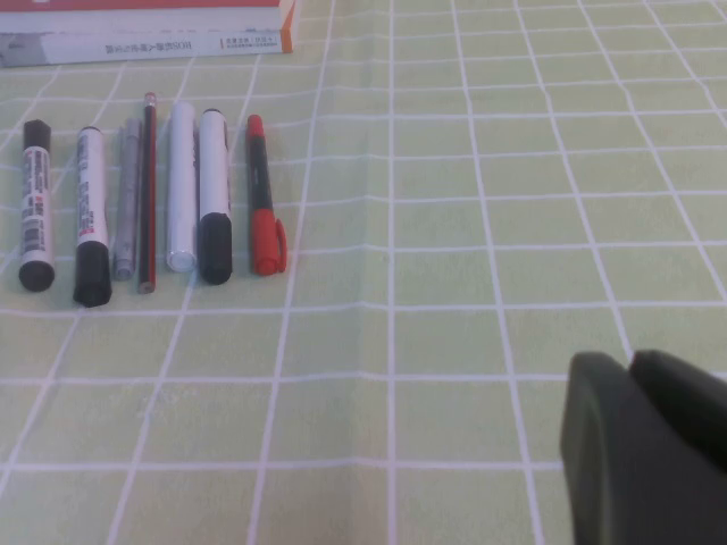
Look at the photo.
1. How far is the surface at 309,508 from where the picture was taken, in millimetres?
Approx. 236 mm.
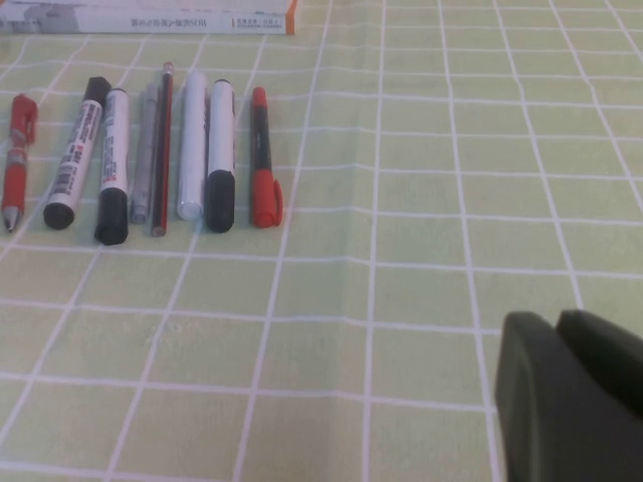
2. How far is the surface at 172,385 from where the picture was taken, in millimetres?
Approx. 255 mm.
